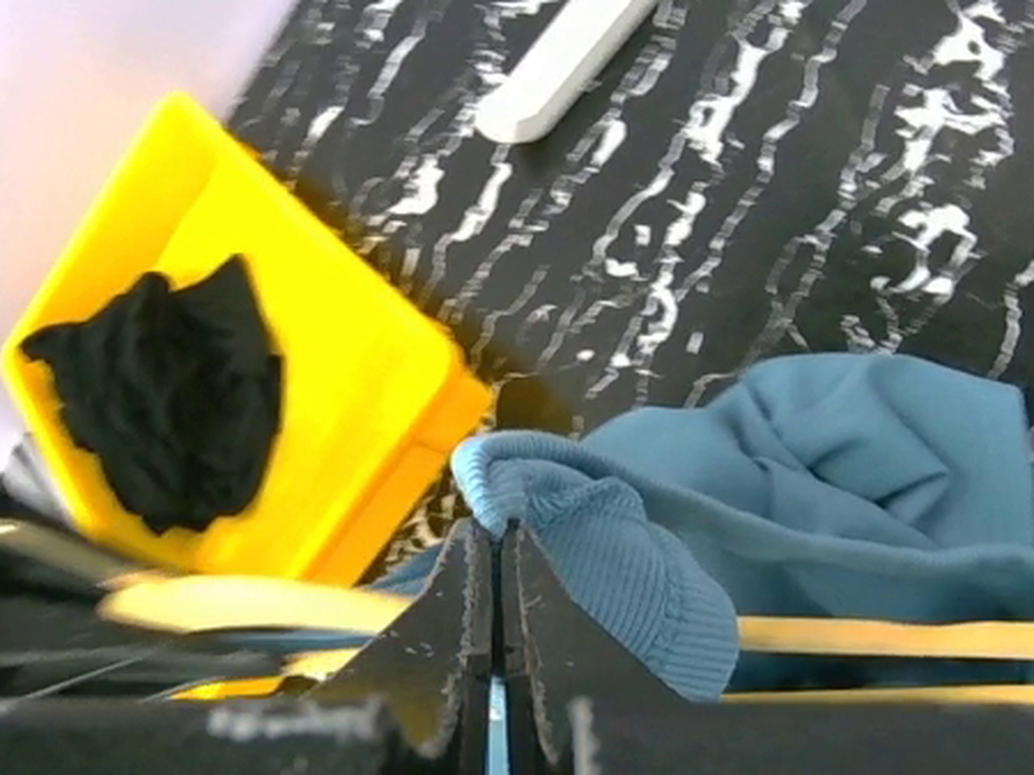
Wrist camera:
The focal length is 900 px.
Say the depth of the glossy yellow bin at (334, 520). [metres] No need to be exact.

Maybe 0.45 metres.

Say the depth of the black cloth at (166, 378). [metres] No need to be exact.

Maybe 0.56 metres.

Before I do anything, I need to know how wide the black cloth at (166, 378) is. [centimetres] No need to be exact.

14 centimetres

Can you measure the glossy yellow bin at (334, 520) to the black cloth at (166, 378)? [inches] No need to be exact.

Approximately 7 inches.

